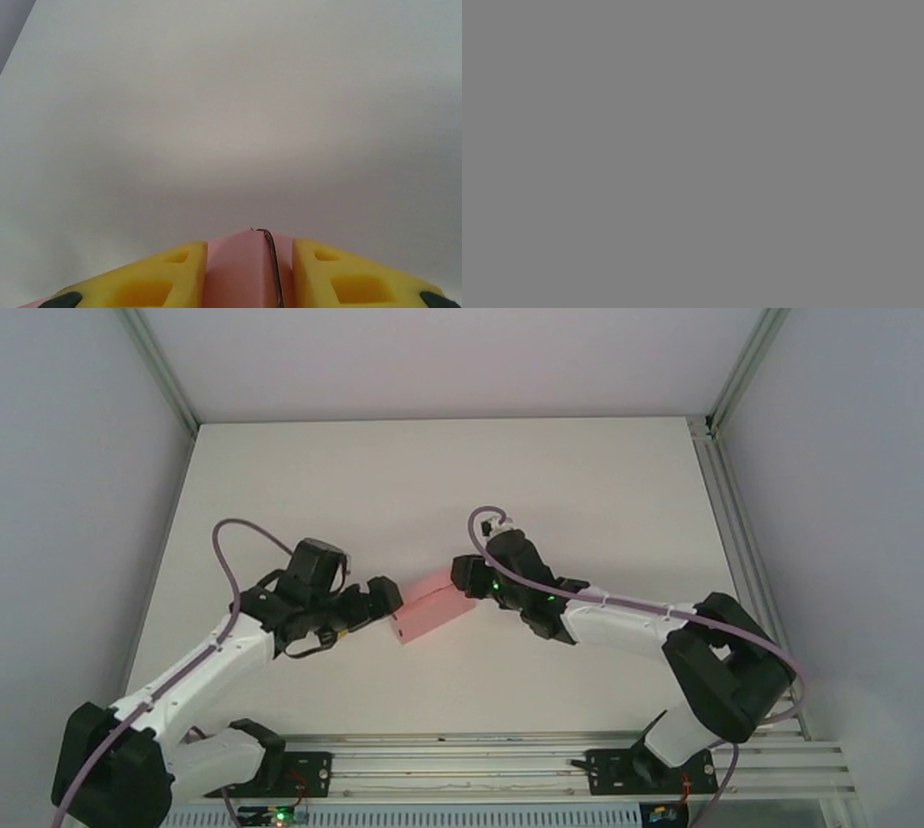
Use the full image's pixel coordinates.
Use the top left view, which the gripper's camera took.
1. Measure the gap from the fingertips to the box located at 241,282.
1 cm
